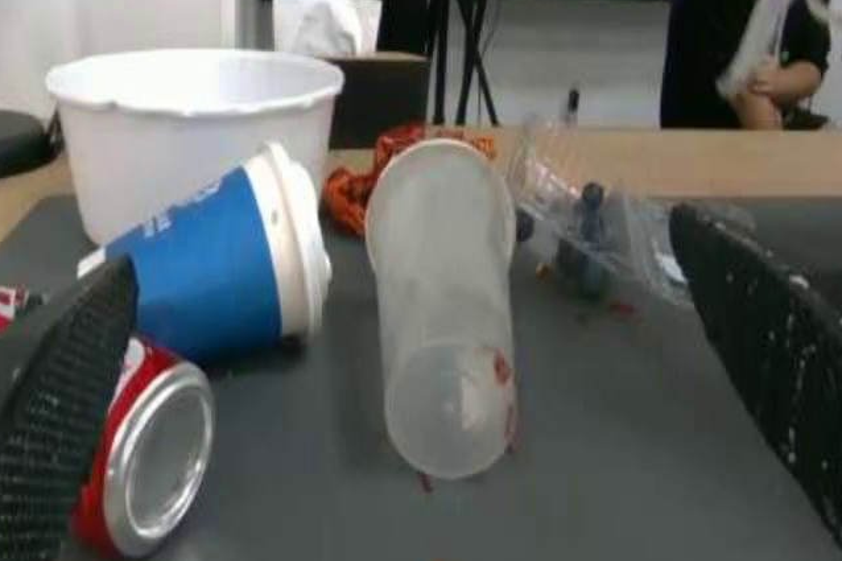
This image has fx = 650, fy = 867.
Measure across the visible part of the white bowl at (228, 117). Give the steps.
Actual size ≈ 19.4 cm
Edge pixels: (69, 157), (341, 89)
Size in the image = √((341 − 69)² + (157 − 89)²) = 280 px
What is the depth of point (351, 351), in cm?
37.2
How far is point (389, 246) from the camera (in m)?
0.346
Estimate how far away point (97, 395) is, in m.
0.103
